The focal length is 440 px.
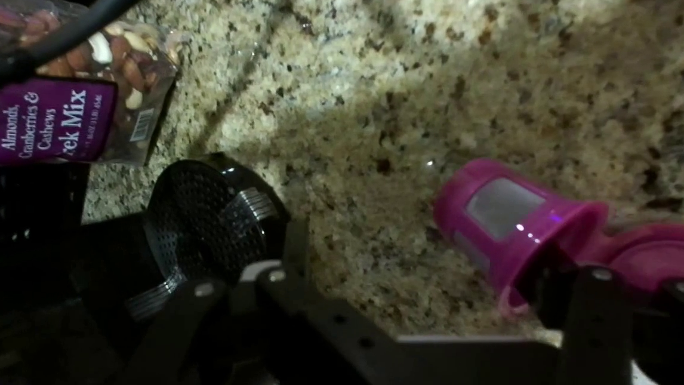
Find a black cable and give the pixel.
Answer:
(65, 39)

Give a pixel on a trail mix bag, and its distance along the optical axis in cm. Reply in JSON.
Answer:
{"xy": [58, 117], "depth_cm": 25.4}

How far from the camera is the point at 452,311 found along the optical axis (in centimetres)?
22.0

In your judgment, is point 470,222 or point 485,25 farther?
point 485,25

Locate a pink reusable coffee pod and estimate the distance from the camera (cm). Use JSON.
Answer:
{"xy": [498, 220], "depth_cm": 14.7}

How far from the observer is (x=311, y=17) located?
22.6cm

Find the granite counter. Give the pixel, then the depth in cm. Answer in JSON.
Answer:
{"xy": [364, 134], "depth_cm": 22.5}

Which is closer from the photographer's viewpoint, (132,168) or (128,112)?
(128,112)

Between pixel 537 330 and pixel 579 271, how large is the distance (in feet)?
0.273

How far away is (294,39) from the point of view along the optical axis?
23.6 cm

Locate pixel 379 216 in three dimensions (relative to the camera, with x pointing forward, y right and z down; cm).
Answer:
(23.1, 2.0, 1.3)

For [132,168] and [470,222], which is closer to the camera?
[470,222]

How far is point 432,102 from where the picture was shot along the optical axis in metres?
0.199

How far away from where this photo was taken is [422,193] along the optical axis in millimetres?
213

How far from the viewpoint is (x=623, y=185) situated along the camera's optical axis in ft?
0.540

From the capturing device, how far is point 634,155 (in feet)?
0.526

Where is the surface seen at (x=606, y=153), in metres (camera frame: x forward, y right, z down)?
(0.165, 0.098, -0.014)

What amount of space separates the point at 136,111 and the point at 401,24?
0.601 feet

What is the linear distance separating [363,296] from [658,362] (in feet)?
0.503

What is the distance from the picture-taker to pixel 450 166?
0.202m

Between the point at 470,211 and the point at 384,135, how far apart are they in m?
0.076
